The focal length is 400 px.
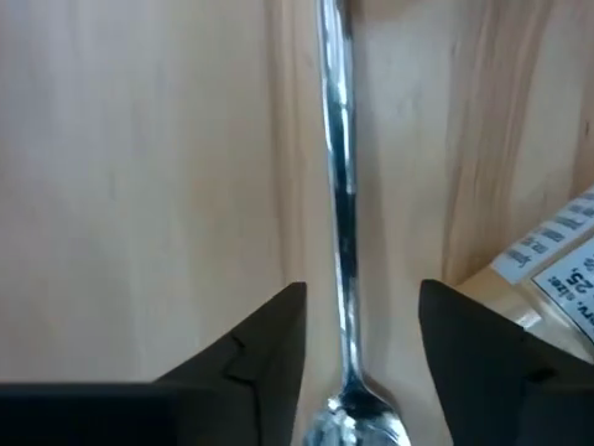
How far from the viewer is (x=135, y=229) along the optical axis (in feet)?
0.451

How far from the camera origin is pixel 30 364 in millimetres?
150

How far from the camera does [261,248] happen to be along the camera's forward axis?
0.137 metres

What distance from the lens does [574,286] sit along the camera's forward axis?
0.085 m

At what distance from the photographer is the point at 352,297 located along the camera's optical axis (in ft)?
0.453

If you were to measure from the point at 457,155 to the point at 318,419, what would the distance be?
0.107 meters

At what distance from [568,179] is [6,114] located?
0.182m

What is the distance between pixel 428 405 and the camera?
0.148 metres

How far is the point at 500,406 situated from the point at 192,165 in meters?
0.108

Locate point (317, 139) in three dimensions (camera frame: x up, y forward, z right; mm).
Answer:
(27, 129, 7)

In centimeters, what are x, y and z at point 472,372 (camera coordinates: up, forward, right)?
(-2.9, 7.4, 3.4)

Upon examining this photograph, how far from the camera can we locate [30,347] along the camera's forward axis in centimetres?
14.8

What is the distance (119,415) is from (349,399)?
0.124 m

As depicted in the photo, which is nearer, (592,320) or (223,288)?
(592,320)

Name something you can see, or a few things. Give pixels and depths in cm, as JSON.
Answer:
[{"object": "silver spoon", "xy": [342, 248], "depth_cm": 13.4}]

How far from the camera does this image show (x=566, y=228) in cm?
9.7

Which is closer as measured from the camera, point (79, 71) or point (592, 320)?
point (592, 320)

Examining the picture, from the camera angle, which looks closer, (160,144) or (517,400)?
(517,400)
